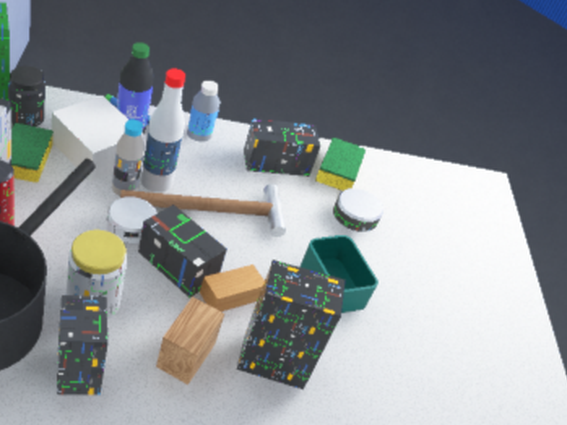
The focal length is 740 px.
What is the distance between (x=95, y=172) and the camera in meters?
1.291

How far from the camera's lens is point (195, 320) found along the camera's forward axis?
3.412 feet

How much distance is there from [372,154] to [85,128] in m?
0.592

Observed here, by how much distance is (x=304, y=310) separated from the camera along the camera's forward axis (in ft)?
3.224

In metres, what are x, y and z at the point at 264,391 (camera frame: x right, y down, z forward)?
(-0.028, 0.260, 1.073)

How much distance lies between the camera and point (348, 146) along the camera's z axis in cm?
150.1

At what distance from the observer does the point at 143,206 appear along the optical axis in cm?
123.6

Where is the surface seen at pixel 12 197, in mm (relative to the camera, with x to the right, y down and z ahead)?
(-419, -26, 1101)

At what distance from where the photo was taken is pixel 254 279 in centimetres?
117.6

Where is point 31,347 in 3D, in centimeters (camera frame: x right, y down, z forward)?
(-35.8, 19.5, 101.1)

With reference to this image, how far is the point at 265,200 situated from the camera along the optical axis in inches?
53.48

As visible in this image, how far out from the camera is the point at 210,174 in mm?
1395

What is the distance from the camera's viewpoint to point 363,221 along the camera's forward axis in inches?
53.44
